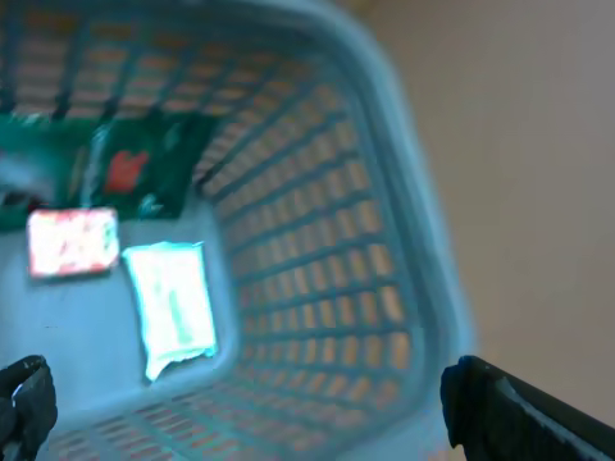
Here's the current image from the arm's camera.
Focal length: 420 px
Prompt: What is the depth gap between the gripper fingertips and the basket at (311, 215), along the approach direction only (cm)? Format: JSON
Response: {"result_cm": 27.0}

Prompt: Right or left: which way to slide the gripper toward the basket? Format: JSON
Response: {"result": "right"}

